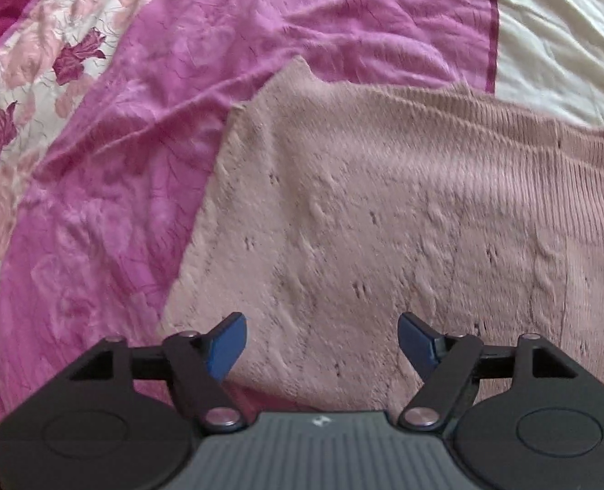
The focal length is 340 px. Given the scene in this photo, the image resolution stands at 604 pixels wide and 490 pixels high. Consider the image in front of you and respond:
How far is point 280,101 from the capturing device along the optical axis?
23.8 centimetres

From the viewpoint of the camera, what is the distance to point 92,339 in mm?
236

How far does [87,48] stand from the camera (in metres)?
0.323

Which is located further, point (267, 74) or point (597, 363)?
point (267, 74)

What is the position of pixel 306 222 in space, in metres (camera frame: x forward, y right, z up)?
(0.219, 0.003, 0.015)

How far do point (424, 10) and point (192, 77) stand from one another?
24.0 centimetres

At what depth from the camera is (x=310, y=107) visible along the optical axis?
239 millimetres

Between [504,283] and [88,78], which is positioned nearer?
[504,283]

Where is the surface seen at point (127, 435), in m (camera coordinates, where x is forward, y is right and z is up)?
(0.051, -0.034, -0.037)

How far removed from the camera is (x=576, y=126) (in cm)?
20.3

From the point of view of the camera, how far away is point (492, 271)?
0.186 m

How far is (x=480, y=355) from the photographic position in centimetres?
8.4

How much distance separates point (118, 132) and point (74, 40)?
0.782 ft

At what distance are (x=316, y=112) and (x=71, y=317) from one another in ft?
0.881

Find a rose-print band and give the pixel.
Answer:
[12, 106]

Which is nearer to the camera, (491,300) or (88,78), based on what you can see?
(491,300)

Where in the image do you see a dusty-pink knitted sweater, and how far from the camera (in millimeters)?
(408, 210), 209 millimeters

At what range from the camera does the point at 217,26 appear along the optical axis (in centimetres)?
29.6

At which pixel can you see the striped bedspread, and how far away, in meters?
(142,146), 0.269 meters

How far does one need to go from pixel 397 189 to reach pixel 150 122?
0.224 meters
